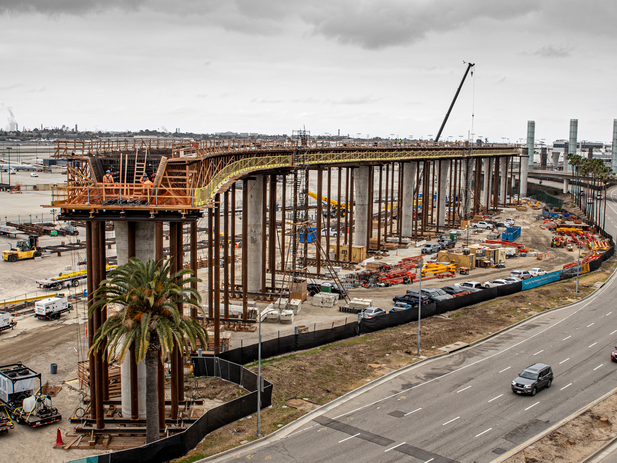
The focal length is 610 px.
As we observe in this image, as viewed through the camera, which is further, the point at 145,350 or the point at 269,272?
the point at 269,272

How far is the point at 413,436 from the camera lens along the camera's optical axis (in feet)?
112

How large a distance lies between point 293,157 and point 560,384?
34.9 m

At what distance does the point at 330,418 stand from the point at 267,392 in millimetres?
4299

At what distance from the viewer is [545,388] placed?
41704 millimetres

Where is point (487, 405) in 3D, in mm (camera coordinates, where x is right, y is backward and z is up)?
(11421, -38597, -11132)

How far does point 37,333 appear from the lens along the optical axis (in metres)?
54.3

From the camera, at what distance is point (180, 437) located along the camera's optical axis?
3144 cm

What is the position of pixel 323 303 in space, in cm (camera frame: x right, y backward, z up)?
(161, -6417, -757)

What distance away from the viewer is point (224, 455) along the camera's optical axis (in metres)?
31.9

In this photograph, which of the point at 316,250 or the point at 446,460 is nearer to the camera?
the point at 446,460

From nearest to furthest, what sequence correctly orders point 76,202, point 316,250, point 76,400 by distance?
point 76,202 < point 76,400 < point 316,250

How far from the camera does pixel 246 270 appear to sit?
189ft

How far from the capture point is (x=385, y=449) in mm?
32354

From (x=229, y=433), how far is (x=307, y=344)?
1536 centimetres

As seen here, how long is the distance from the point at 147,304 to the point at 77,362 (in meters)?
21.3

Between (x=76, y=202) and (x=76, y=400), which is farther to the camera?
(x=76, y=400)

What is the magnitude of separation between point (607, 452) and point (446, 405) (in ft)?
31.4

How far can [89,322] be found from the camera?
3469cm

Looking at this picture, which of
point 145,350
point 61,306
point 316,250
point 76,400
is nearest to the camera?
point 145,350

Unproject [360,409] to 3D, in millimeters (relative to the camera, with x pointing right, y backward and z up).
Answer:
(3249, -38062, -11145)

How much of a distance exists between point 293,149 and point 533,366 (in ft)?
113

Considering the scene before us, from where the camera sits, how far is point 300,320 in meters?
58.9
